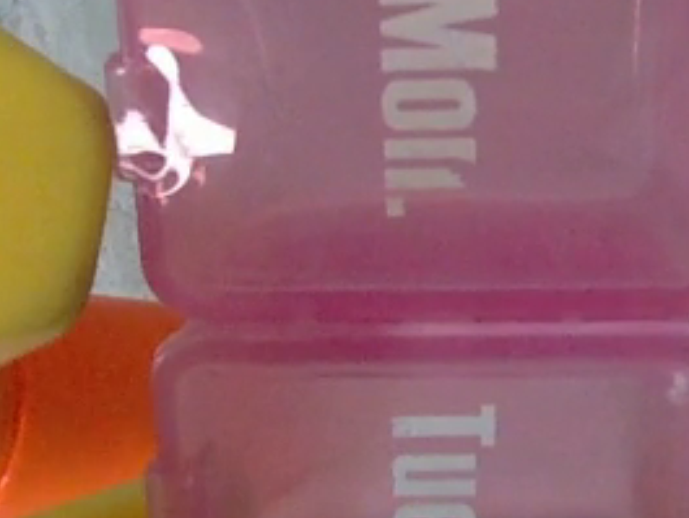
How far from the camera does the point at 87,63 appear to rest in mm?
340

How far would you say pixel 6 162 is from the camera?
6.5 centimetres

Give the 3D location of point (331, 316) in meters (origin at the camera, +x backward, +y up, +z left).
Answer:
(-0.067, -0.004, 0.001)

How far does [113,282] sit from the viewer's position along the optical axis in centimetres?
32.2

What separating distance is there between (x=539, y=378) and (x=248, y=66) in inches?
1.07

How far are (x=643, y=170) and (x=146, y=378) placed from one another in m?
0.180

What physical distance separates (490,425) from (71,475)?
16.6cm

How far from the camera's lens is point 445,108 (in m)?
0.061

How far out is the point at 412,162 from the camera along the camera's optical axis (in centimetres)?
6.3

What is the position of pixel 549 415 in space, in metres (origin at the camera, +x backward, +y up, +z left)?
(-0.067, -0.010, -0.014)

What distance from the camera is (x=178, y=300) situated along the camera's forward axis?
68 millimetres

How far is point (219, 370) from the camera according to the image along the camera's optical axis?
6.8cm

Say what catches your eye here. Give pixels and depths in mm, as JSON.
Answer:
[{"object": "containers", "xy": [443, 282], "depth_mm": 65}, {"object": "strip", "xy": [443, 191], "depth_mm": 63}]

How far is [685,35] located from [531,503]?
3.3 cm

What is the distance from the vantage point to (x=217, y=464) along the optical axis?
0.070m
